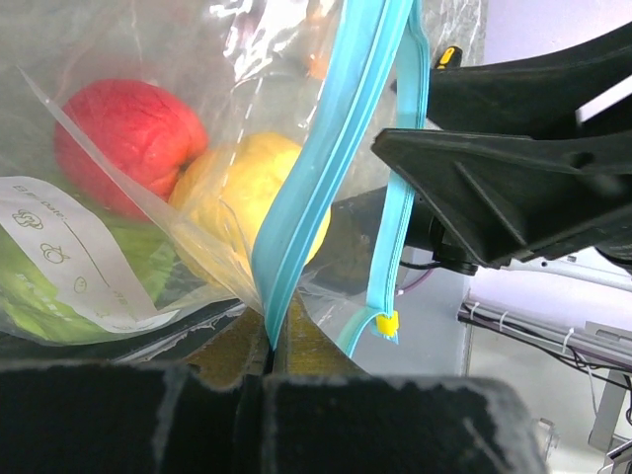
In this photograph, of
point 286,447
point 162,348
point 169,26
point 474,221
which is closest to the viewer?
point 286,447

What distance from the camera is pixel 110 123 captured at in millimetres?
189

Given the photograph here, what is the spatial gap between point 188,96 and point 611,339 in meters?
0.752

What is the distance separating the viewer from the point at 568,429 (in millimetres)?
788

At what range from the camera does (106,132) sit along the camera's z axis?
0.189m

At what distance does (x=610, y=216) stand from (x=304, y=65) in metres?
0.305

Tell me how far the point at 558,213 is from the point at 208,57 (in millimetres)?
274

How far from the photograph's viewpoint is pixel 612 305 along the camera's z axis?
0.701 meters

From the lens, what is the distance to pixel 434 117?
0.231 metres

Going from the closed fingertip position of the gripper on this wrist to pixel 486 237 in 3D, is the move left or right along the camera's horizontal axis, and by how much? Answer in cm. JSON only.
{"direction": "right", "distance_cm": 9.2}

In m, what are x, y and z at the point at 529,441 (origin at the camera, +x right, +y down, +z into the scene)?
(0.016, 0.015, 0.031)

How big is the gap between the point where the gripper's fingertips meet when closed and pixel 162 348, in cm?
24.0

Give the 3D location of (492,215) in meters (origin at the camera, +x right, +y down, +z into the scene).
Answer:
(0.080, -0.010, 0.196)

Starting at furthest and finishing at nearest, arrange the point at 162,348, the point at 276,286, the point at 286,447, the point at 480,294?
1. the point at 480,294
2. the point at 162,348
3. the point at 276,286
4. the point at 286,447

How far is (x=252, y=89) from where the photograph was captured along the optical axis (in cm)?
36.5

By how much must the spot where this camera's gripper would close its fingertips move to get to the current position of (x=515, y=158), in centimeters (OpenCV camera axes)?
(8.9, -4.9, 1.8)

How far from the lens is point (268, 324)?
101mm

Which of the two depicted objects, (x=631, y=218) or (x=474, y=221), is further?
(x=474, y=221)

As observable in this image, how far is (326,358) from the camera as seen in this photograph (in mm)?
82

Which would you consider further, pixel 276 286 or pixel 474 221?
pixel 474 221

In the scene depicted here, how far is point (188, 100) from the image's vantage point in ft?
1.062

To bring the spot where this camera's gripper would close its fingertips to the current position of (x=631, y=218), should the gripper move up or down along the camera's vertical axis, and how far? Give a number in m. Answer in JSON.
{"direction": "up", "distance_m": 0.025}

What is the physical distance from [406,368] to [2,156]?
63.9 cm

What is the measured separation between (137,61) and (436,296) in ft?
1.994

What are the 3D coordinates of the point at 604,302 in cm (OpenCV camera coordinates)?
(47.1, 10.7, 70.6)

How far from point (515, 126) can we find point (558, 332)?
2.160 feet

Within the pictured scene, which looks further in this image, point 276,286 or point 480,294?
point 480,294
